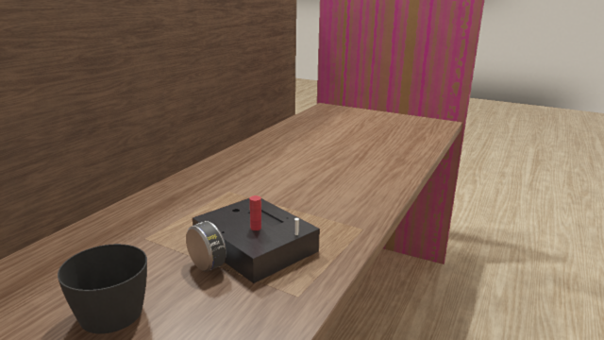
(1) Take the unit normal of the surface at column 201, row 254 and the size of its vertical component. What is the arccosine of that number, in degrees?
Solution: 90
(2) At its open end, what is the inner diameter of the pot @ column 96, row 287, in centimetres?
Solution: 12.0
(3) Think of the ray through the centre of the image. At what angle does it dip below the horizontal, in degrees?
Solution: 22
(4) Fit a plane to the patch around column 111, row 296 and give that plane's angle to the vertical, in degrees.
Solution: 7
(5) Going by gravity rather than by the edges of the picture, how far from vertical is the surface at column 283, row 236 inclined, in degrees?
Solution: 90
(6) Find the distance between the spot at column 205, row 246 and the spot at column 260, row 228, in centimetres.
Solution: 12.2
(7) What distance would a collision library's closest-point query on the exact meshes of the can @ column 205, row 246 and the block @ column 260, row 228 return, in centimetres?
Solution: 1.4
